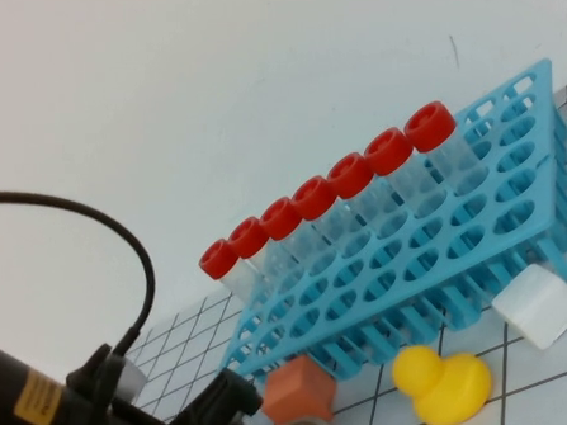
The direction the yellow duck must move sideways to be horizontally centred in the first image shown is left.
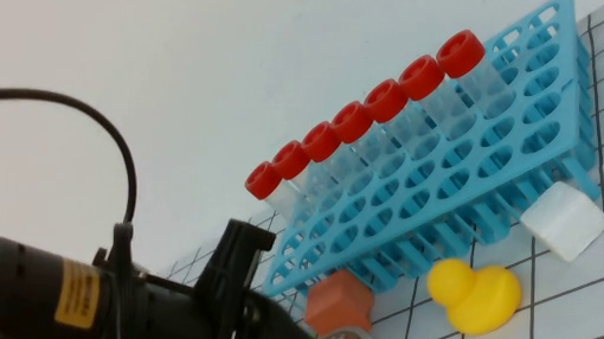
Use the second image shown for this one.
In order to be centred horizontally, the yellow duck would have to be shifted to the left.
